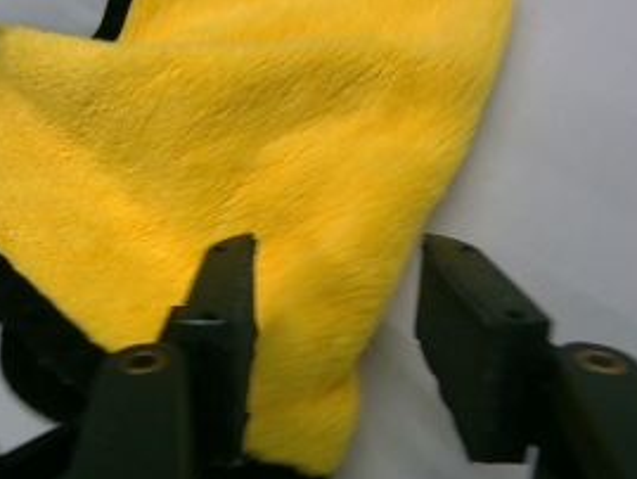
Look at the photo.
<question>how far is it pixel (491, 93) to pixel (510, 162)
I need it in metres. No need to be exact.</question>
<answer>0.03</answer>
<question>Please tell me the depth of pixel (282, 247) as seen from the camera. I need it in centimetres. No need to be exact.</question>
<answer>13</answer>
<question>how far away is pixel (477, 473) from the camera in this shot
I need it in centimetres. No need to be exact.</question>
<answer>11</answer>
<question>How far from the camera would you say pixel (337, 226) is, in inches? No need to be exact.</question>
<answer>5</answer>
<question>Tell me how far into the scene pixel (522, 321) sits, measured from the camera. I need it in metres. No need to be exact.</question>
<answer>0.07</answer>
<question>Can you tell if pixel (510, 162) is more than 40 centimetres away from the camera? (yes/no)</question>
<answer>No.</answer>
